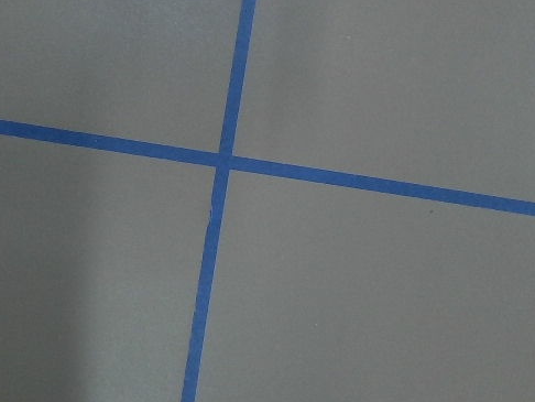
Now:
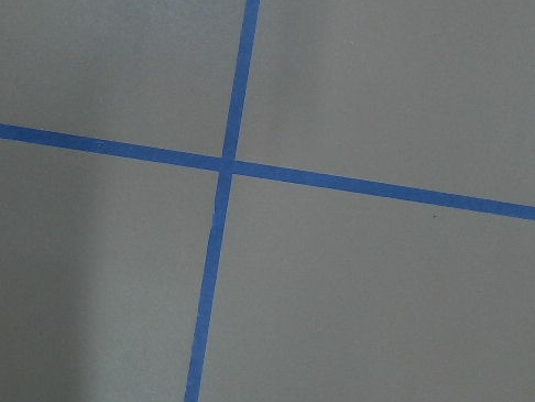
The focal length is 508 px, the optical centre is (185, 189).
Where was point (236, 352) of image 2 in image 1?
[233, 348]
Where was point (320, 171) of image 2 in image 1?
[318, 166]
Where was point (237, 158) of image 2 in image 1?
[234, 153]
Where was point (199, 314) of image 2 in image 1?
[196, 310]
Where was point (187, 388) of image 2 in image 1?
[184, 383]
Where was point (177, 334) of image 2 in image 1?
[174, 329]
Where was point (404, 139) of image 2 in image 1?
[401, 134]
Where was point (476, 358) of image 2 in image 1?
[473, 353]
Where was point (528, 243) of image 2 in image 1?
[526, 239]
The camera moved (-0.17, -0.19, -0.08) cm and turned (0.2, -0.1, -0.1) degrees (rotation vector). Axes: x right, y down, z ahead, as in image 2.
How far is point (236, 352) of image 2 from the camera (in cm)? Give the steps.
In image 1: (233, 348)
Lens distortion: small
With the camera's turn undone = (233, 348) rotated by (-0.2, 0.1, 0.1) degrees = (234, 350)
Disparity in x = 234 - 236 = -2 px, too small to triangulate
Depth by eye ≈ 39.1 cm
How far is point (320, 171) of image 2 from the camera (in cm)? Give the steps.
In image 1: (318, 166)
Lens distortion: small
With the camera's turn undone = (318, 166) rotated by (-0.2, 0.1, 0.1) degrees = (319, 168)
Disparity in y = 168 - 171 = -3 px, too small to triangulate
Depth by eye ≈ 39.3 cm
